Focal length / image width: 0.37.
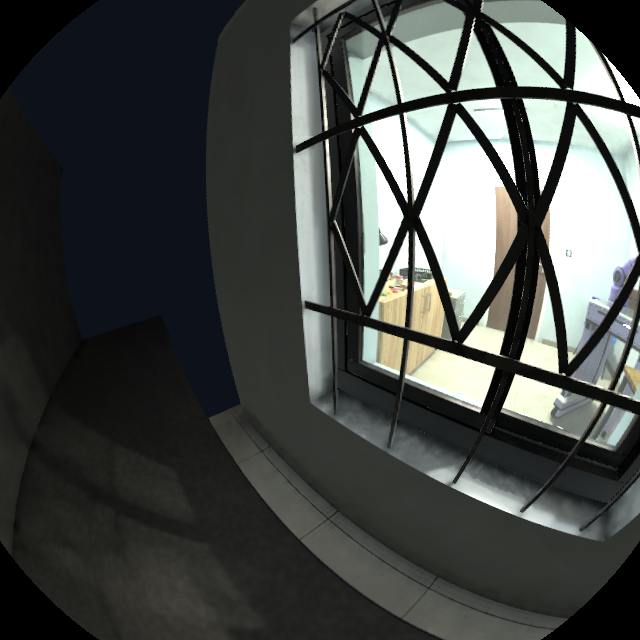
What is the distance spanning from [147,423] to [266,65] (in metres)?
2.28

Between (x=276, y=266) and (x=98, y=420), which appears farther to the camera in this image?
(x=98, y=420)

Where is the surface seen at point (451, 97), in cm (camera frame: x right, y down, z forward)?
(20.4, -34.5, 20.3)

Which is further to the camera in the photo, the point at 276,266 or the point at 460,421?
the point at 276,266

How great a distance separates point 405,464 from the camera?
0.48 meters

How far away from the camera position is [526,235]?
21.7 centimetres

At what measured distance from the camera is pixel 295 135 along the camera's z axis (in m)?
0.47

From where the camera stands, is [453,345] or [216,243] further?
[216,243]

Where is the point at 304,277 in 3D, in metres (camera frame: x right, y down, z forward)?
(-0.041, -0.112, 0.609)

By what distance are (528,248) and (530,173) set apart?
0.11 m

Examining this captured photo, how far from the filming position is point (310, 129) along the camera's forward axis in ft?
1.62

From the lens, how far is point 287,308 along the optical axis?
0.69m

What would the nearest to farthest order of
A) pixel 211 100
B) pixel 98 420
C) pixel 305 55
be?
pixel 305 55 → pixel 211 100 → pixel 98 420

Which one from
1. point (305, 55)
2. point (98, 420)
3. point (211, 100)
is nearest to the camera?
point (305, 55)

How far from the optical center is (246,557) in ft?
2.02

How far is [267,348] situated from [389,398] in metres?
0.48

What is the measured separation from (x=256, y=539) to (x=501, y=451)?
1065 mm

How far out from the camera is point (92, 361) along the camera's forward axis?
2262 millimetres

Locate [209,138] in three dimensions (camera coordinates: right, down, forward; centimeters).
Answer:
(-58.8, -96.6, 88.5)

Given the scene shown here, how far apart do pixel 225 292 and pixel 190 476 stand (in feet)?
3.64

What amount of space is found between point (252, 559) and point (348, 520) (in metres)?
0.49

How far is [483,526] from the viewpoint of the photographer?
312 mm

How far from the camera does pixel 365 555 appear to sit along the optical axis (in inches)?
24.74
